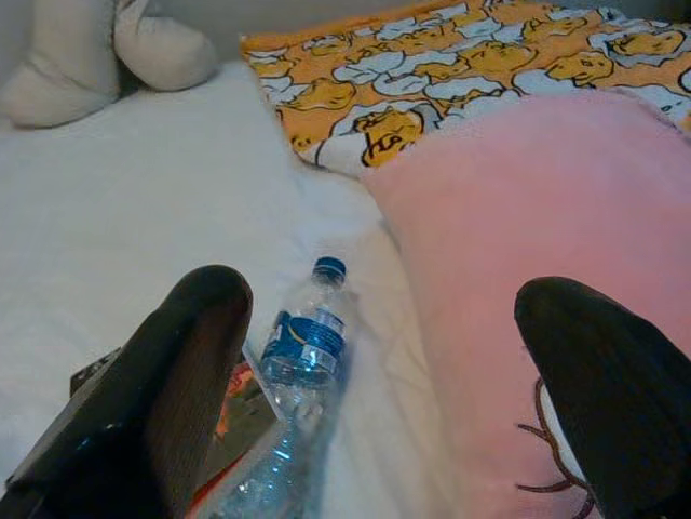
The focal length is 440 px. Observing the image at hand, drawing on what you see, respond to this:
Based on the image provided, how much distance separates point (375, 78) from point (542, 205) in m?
0.66

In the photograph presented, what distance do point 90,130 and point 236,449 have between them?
865mm

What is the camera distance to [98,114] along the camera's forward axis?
0.95m

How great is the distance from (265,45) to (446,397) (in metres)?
1.08

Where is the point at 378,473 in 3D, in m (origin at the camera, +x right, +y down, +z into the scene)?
(0.019, 0.142, 0.296)

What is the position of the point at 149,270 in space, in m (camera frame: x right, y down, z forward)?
(-0.231, 0.010, 0.505)

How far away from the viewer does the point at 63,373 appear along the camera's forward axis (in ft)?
1.32

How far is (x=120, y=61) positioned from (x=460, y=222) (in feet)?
3.33

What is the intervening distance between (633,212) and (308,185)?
1.407ft

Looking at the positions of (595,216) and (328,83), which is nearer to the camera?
(595,216)

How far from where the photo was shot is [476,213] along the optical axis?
28.5 cm

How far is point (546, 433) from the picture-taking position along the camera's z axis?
0.622 ft

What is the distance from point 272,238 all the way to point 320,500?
0.30 metres

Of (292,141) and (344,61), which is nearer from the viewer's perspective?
(292,141)

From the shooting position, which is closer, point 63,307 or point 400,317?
point 400,317

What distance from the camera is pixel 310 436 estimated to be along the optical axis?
31.3 cm

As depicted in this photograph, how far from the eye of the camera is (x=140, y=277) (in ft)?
1.64

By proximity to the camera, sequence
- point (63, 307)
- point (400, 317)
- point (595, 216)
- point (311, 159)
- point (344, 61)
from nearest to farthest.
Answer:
point (595, 216), point (400, 317), point (63, 307), point (311, 159), point (344, 61)

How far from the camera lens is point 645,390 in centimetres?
6.3

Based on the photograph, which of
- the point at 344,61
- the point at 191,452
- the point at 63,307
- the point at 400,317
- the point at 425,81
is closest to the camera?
the point at 191,452

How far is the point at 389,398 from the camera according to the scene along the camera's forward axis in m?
0.34

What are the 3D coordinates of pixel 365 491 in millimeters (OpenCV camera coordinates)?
(10, 150, 289)

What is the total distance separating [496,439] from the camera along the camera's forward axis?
0.20 m
